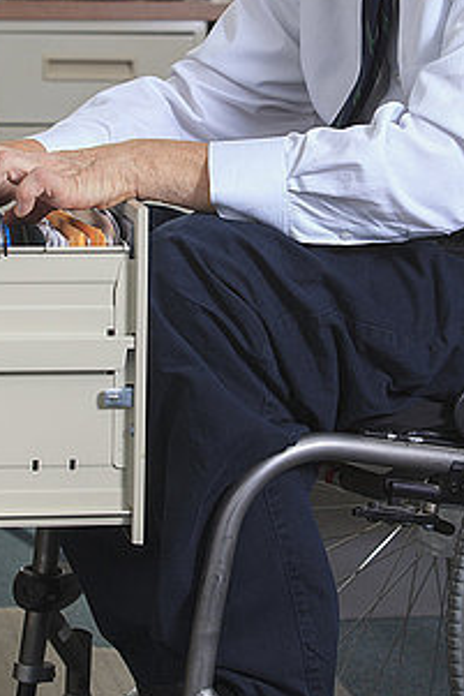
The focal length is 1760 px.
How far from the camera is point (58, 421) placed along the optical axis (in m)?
1.22

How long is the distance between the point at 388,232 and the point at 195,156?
0.54 feet

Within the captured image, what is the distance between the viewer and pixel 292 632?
1297mm

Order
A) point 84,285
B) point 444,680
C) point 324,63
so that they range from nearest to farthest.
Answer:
1. point 84,285
2. point 324,63
3. point 444,680

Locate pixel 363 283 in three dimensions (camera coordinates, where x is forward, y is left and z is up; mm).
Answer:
(1337, -100, 49)

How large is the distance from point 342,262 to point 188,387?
17cm

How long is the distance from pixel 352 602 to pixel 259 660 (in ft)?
1.85

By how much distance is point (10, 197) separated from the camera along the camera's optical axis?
4.53 ft

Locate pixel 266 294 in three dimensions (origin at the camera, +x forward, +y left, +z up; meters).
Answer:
(1.31, -0.03, 0.04)

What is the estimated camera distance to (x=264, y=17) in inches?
68.8

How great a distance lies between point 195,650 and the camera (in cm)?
127

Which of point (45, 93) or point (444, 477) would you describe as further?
point (45, 93)

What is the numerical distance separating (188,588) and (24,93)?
189cm

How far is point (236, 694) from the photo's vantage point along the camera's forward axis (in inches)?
51.6

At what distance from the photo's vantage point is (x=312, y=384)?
132 cm

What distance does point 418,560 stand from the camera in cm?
198

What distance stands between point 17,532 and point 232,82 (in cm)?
96

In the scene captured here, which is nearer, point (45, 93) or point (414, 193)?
point (414, 193)

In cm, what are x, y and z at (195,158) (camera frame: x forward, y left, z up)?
(138, 3, 15)

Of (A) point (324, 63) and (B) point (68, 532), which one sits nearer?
(B) point (68, 532)

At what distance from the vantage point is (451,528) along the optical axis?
1.49 meters

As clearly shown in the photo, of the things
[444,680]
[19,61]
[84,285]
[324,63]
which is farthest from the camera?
[19,61]

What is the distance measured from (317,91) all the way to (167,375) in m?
0.51
